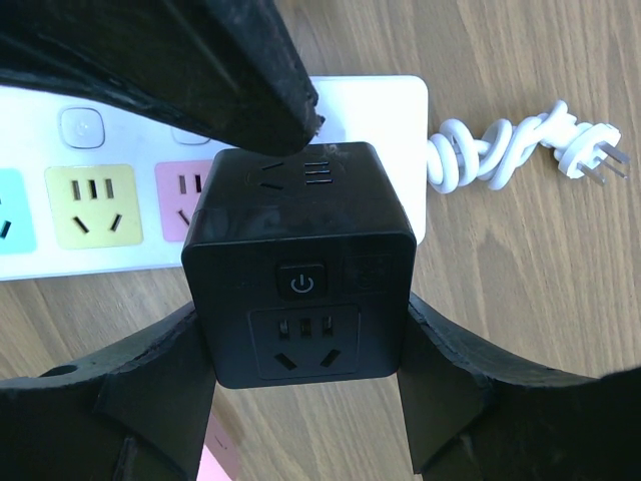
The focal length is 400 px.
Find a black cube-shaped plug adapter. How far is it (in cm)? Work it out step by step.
Location: (298, 253)
Opposite edges: (185, 271), (413, 258)
Size in the image = sqrt((413 - 185)^2 + (271 - 258)^2) = 228 px
Real size ≈ 5.8 cm
Distance from the camera = focal length * real size / size in the image = 400 * 5.8 / 228 = 10.2 cm
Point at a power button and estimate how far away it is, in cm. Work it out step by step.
Location: (301, 281)
Opposite edges: (278, 283), (326, 280)
Size in the image = sqrt((326 - 278)^2 + (283 - 280)^2) = 48 px
Real size ≈ 1.3 cm
Distance from the camera = focal length * real size / size in the image = 400 * 1.3 / 48 = 10.8 cm
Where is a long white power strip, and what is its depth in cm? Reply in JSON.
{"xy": [101, 180], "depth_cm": 16.0}
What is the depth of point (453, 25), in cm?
20.0
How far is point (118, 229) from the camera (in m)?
0.166
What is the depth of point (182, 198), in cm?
16.7
